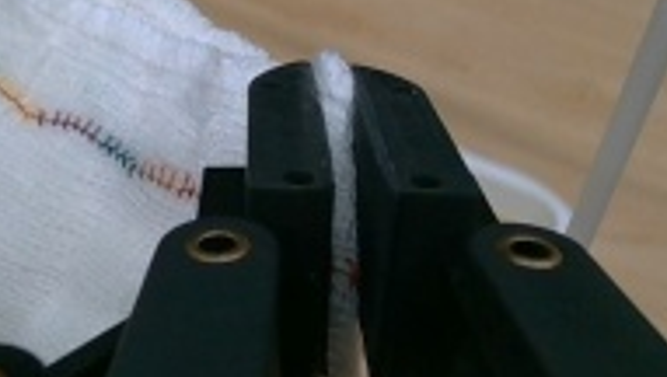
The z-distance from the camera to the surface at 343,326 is 9.3 centimetres.
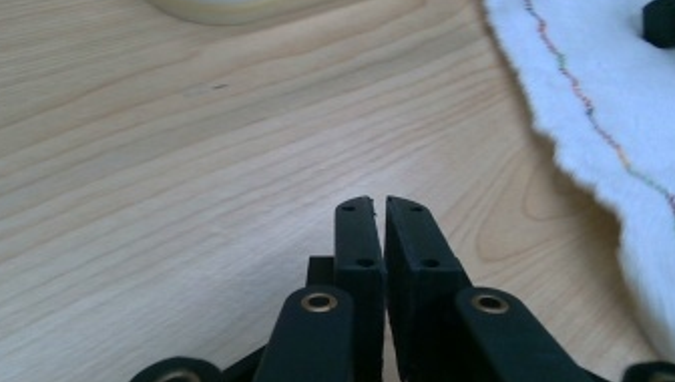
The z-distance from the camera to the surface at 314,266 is 8.8 centimetres.
